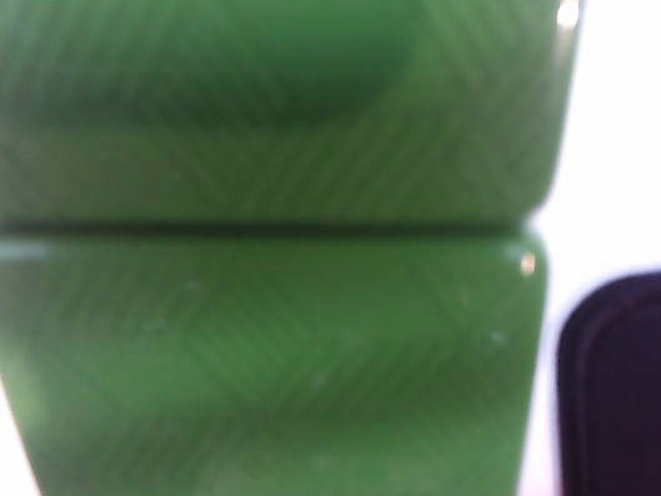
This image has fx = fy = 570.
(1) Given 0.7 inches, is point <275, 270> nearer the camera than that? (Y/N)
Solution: N
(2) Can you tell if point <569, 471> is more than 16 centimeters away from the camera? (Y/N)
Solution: N
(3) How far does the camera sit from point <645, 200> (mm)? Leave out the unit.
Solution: 83
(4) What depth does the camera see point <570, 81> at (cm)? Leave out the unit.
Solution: 7.7
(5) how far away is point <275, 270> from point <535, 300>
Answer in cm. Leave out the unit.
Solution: 2.0
